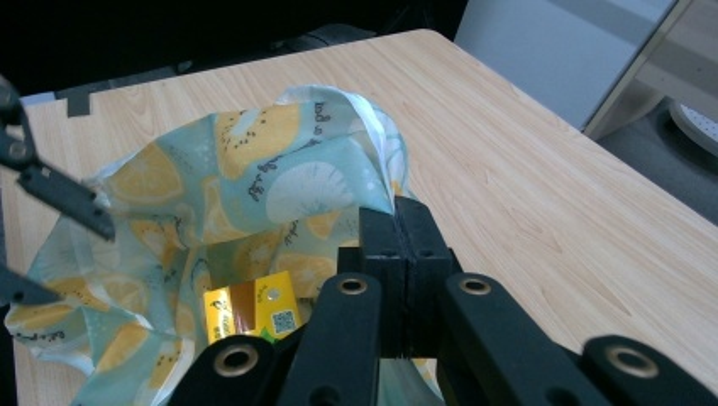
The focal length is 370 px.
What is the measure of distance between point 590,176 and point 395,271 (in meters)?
0.430

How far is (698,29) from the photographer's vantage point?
1.044 metres

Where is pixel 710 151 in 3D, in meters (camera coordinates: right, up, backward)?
(1.372, 0.200, -1.426)

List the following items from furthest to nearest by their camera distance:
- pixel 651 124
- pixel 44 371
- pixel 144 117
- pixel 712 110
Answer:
pixel 651 124 → pixel 712 110 → pixel 144 117 → pixel 44 371

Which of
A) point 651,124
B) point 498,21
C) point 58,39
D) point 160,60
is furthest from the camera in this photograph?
point 651,124

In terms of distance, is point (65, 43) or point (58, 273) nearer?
point (58, 273)

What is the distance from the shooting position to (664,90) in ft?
3.822

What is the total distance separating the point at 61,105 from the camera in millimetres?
393

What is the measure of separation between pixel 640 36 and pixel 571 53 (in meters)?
0.204

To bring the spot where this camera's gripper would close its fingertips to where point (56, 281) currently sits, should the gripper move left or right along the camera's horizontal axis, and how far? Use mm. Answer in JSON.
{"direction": "left", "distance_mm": 175}

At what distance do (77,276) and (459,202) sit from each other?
1.019 ft

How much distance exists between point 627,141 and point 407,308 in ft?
5.997

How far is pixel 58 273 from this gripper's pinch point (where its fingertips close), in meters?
0.200

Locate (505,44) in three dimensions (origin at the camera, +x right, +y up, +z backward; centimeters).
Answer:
(58.4, 62.7, -145.3)

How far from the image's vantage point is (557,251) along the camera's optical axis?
344 millimetres

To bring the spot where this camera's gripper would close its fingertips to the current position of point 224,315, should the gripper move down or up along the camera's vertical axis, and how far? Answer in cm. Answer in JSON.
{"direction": "down", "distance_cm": 4.2}

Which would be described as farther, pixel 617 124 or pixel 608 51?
pixel 617 124

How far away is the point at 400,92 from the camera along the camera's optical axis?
1.602 feet

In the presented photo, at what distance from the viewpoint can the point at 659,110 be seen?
169.0 cm

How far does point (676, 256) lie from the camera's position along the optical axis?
14.04 inches

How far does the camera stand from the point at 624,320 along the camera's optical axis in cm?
30.4

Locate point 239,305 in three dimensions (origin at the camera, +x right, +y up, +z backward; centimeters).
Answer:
(-5.3, -4.6, -16.3)

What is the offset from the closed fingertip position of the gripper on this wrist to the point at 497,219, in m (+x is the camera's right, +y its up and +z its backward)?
(0.127, -0.010, -0.249)

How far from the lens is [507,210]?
37.0 cm

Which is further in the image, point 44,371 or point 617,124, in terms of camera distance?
point 617,124

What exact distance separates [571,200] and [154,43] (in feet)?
2.572

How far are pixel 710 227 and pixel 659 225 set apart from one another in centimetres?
6.0
